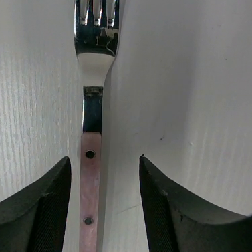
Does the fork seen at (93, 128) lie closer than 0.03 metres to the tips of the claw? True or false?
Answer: true
